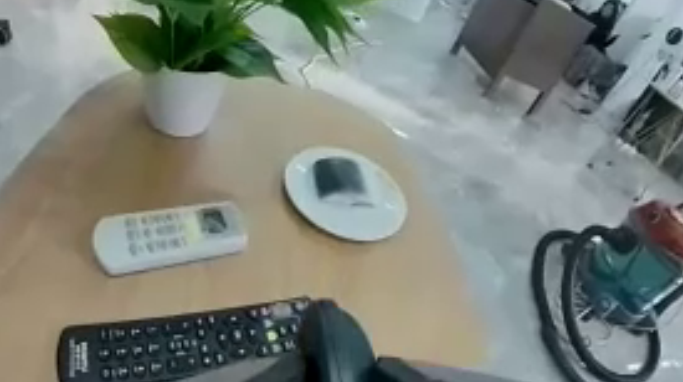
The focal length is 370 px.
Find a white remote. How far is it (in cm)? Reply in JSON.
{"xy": [197, 231], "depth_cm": 31.8}
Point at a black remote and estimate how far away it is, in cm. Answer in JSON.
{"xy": [103, 360], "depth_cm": 21.0}
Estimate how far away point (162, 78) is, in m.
0.36
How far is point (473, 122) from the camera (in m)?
2.00
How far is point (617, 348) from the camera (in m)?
1.04
